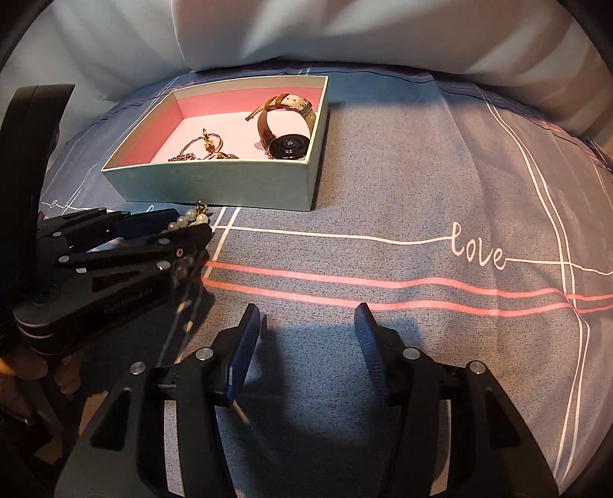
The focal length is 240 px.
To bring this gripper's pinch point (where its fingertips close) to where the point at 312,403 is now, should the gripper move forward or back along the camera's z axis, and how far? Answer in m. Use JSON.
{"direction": "back", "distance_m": 0.027}

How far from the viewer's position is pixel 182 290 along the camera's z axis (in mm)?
149

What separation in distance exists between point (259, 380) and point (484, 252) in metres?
0.171

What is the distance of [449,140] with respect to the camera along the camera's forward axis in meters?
0.188

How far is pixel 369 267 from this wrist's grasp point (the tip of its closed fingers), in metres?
0.046

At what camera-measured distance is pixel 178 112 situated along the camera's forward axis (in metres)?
0.243

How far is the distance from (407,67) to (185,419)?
0.458 m

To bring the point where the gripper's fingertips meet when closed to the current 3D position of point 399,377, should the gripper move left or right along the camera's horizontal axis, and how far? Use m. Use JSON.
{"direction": "right", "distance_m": 0.031}

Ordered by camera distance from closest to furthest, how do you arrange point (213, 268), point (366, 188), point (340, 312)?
point (340, 312) < point (213, 268) < point (366, 188)

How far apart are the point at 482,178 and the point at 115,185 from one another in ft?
1.145

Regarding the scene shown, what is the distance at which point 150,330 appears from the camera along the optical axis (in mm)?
132

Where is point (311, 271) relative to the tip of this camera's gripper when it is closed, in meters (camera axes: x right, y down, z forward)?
(0.002, -0.022, 0.016)

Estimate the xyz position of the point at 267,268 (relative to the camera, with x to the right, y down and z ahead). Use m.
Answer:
(-0.025, 0.014, 0.150)

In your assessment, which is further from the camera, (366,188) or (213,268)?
(366,188)

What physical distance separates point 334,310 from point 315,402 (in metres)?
0.053

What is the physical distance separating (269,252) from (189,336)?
0.078 m

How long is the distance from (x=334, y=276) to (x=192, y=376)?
0.325 feet

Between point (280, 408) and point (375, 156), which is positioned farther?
point (375, 156)

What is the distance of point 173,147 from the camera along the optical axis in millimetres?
229

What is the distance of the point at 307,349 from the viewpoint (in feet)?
0.393

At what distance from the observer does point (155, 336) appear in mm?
130

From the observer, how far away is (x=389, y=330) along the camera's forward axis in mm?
92

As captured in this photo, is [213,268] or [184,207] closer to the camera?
[213,268]

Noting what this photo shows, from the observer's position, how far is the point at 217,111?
9.81 inches

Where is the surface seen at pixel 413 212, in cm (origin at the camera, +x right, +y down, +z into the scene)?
(7.7, -2.6, 15.6)

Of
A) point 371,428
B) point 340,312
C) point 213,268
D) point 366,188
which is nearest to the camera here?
point 371,428

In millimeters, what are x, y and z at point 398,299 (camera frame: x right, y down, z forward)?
(53, 30, 124)
